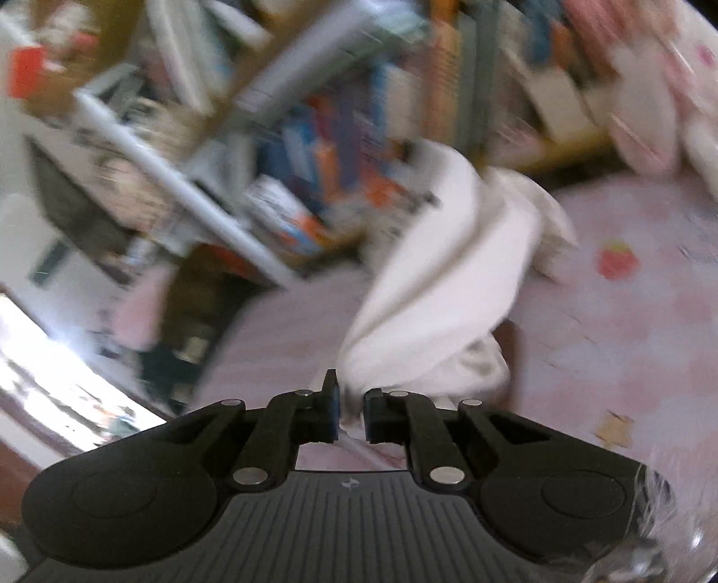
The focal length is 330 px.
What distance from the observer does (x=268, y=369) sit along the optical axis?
1.695ft

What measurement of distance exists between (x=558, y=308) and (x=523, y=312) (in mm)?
31

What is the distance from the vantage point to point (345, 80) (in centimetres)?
36.8

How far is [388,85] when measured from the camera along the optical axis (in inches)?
14.00

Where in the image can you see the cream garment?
[444, 287]

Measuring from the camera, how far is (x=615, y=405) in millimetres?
156

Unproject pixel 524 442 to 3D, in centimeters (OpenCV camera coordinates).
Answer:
(4.2, 3.4, 6.7)

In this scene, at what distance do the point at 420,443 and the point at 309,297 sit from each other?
0.51 metres

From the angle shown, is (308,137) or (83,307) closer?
(308,137)

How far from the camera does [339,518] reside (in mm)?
46

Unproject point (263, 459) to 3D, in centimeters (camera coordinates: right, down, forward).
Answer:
(-1.7, 3.3, 6.1)

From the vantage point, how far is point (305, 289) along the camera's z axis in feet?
2.00

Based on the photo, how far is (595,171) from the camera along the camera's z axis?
27.5 centimetres

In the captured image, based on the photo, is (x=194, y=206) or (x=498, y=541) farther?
(x=194, y=206)

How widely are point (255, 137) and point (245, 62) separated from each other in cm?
19.6

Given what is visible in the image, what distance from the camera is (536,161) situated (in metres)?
0.30

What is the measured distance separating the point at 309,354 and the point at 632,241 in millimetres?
406

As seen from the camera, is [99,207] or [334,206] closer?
[334,206]
